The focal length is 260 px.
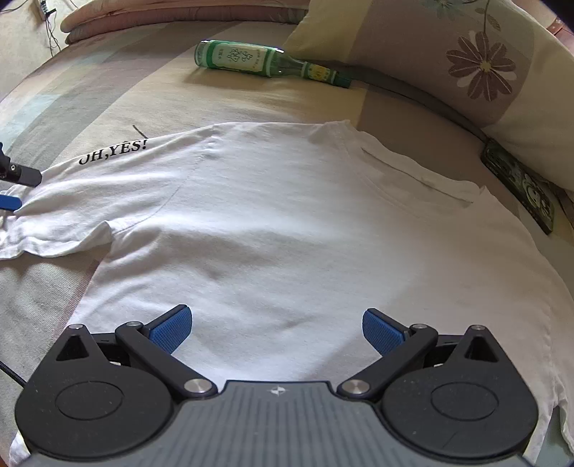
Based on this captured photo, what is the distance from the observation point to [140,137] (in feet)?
0.868

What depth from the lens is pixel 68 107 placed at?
31.7cm

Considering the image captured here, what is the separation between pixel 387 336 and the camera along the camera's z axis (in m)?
0.104

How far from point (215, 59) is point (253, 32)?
22.1 centimetres

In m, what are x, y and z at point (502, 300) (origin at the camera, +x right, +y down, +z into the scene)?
(0.208, 0.050, 0.179)

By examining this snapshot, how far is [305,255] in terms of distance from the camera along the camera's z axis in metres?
0.198

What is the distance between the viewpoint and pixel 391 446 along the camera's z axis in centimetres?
3.7

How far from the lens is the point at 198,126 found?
0.274 meters

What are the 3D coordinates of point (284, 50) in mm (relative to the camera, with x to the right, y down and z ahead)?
(10, -307, 335)

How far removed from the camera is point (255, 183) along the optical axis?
23.3 centimetres

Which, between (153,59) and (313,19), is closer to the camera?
(313,19)

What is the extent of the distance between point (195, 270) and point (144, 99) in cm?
28.3

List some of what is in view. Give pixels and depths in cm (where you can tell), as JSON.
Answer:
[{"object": "white T-shirt", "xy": [287, 222], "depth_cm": 21.2}, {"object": "flowered pillow", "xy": [466, 65], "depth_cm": 22.5}, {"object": "green glass bottle", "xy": [251, 59]}, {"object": "dark patterned phone-like slab", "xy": [520, 190]}]

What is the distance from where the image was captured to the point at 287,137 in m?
0.263

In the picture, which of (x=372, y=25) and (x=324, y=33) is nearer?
(x=372, y=25)

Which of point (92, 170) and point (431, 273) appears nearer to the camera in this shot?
point (431, 273)

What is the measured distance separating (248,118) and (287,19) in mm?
450

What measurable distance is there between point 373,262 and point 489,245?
14.0 cm
